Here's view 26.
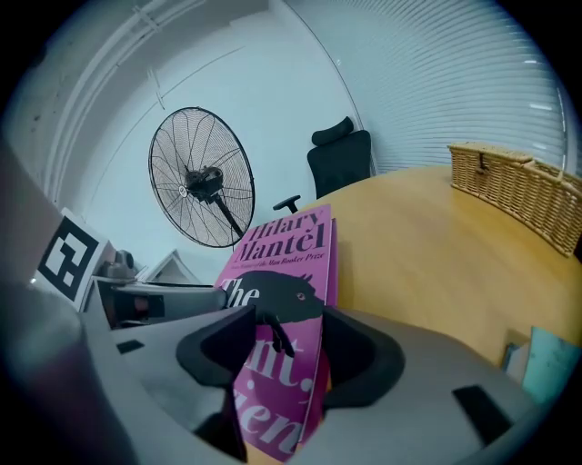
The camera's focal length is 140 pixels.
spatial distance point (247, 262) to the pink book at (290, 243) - 2.1 inches
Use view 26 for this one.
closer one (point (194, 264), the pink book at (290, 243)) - The pink book at (290, 243)
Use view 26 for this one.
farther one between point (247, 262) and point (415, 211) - Point (415, 211)
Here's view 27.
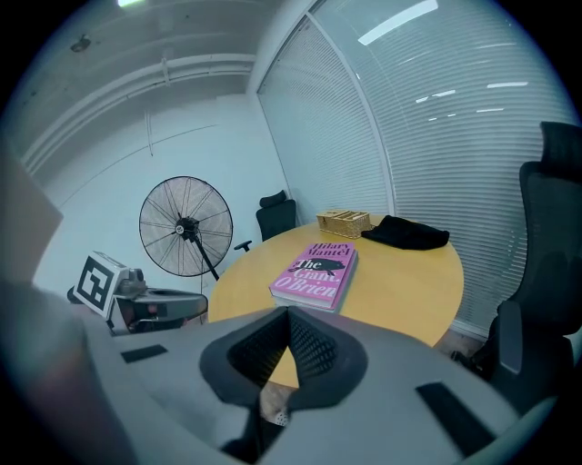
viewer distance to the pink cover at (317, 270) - 12.8 inches
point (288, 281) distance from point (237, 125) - 72.9 inches
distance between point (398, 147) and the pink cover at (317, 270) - 28.5 inches
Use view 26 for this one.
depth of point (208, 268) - 55.6 inches
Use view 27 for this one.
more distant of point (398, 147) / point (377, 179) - Point (377, 179)
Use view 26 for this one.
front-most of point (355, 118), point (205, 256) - Point (355, 118)
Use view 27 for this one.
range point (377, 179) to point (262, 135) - 57.7 inches
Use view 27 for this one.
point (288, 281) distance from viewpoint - 12.6 inches
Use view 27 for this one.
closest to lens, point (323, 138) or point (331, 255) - Point (331, 255)
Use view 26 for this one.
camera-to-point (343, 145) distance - 32.0 inches
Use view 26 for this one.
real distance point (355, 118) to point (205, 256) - 71.6 inches
